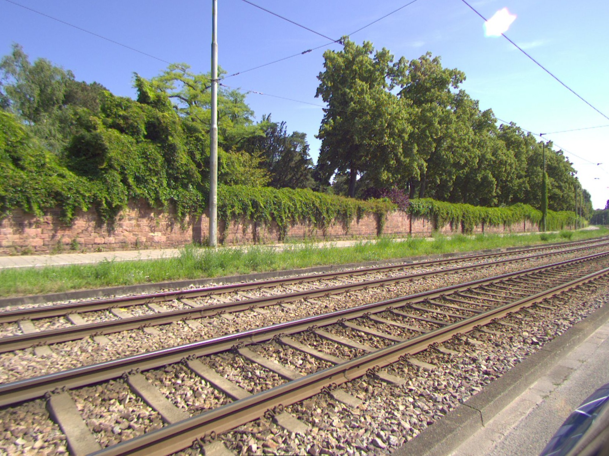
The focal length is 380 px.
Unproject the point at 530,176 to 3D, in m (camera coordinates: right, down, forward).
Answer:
(35.77, -7.81, 61.98)

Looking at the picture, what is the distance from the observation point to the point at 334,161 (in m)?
29.2

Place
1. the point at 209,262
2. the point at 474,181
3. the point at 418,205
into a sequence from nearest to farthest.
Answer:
the point at 209,262
the point at 418,205
the point at 474,181

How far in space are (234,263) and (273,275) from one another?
107cm

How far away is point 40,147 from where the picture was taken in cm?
1256

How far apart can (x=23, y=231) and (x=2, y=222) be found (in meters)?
0.58

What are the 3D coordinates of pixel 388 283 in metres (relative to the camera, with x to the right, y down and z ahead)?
(2.05, 1.31, 9.47)

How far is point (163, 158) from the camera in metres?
14.0

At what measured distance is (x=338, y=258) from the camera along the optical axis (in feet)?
39.9

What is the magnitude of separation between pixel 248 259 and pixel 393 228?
18.6 m

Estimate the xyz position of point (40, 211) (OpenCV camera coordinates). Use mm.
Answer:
(-8237, -505, 11349)

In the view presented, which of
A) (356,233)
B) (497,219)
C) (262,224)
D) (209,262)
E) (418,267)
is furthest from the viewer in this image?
(497,219)

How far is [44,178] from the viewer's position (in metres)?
11.4

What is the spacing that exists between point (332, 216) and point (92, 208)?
12954 mm

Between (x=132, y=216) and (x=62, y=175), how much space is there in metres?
2.60

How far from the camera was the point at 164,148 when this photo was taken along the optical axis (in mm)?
14010

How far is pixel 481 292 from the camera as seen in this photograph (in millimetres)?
8541

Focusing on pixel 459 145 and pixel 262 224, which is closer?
pixel 262 224

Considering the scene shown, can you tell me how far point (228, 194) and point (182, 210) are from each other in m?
2.21

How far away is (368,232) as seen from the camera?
2451 centimetres

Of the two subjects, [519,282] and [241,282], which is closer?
[241,282]

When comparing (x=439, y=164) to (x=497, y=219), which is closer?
(x=439, y=164)

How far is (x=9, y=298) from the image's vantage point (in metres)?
6.05
